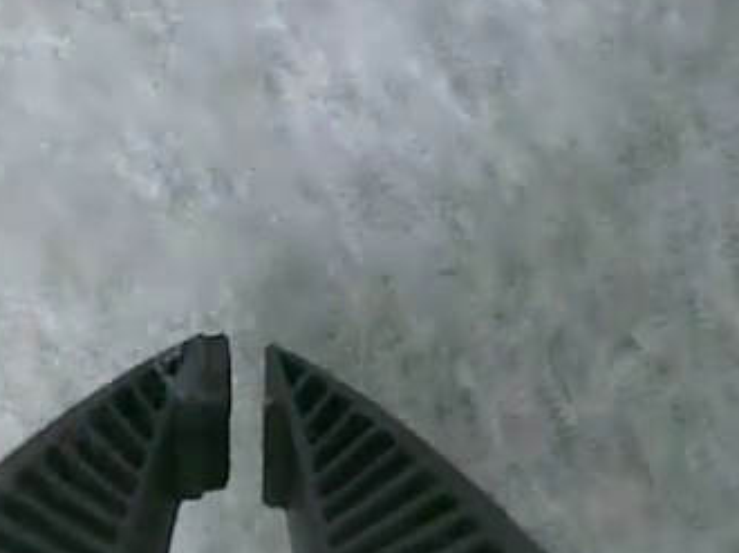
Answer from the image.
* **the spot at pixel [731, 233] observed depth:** 14.3 cm
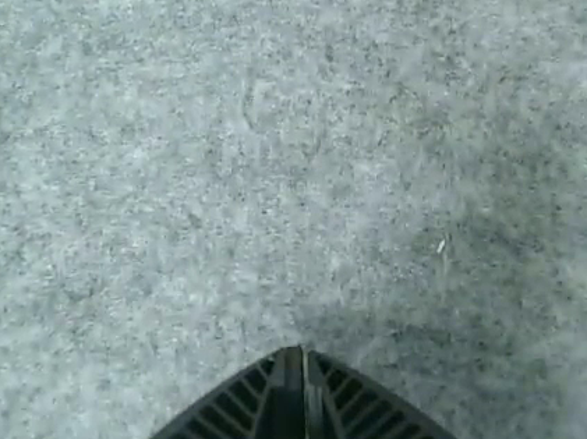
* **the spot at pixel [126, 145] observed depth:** 18.9 cm
